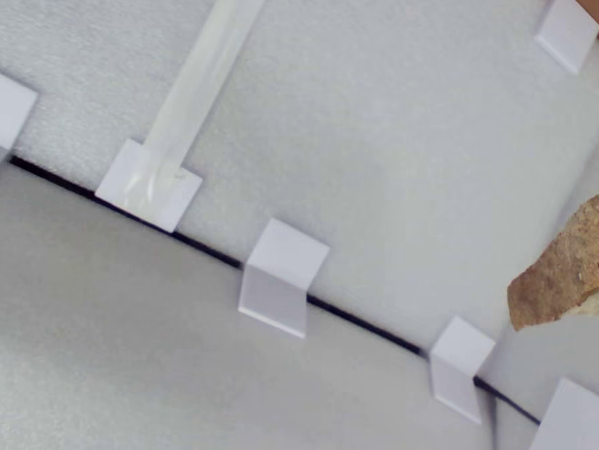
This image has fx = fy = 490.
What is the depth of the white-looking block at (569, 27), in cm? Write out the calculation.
Real size ~ 6.4 cm
Opposite edges: (547, 52), (585, 11)
Size in pixels = sqrt((585 - 547)**2 + (52 - 11)**2) = 56 px
Distance = focal length * real size / size in pixels = 490 * 6.4 / 56 = 56.0 cm
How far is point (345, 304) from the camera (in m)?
0.526
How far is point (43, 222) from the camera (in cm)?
39.2
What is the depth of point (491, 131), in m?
0.546
